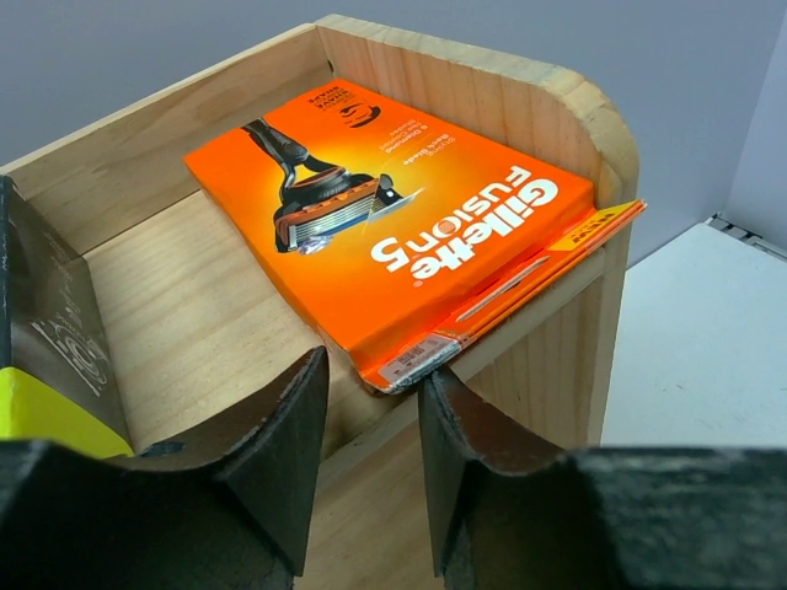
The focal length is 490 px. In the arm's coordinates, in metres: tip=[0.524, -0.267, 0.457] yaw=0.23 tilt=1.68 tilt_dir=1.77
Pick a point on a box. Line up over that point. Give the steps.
Box: at (58, 387)
Where the gripper would land: (374, 356)
Offset right in the picture ≈ -0.083 m
Offset up in the picture ≈ -0.017 m
Picture right, in the arm's axes = (cos(yaw), sin(yaw)) = (cos(0.23), sin(0.23)) = (0.974, 0.228)
Picture up, in the arm's axes = (-sin(yaw), cos(yaw)) = (-0.228, 0.974)
Move = offset right × picture right + offset up × picture up = -0.083 × (0.974, 0.228) + (-0.017) × (-0.228, 0.974) = (-0.077, -0.035) m
Target = tip + move = (0.524, -0.267) + (-0.077, -0.035) = (0.447, -0.302) m
Length of the move = √((-0.077)² + (-0.035)²) = 0.085 m
Already lined up (within 0.02 m)? 0.085 ≥ 0.02, so no
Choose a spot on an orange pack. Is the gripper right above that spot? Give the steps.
Orange pack: at (406, 230)
Where the gripper would land: (374, 356)
Offset right in the picture ≈ 0.014 m
Offset up in the picture ≈ 0.040 m
Picture right, in the arm's axes = (cos(yaw), sin(yaw)) = (cos(0.23), sin(0.23)) = (0.974, 0.228)
Picture up, in the arm's axes = (-sin(yaw), cos(yaw)) = (-0.228, 0.974)
Move = offset right × picture right + offset up × picture up = 0.014 × (0.974, 0.228) + 0.040 × (-0.228, 0.974) = (0.005, 0.042) m
Target = tip + move = (0.524, -0.267) + (0.005, 0.042) = (0.529, -0.225) m
Length of the move = √(0.005² + 0.042²) = 0.042 m
Lined up (within 0.02 m)? 0.042 ≥ 0.02, so no
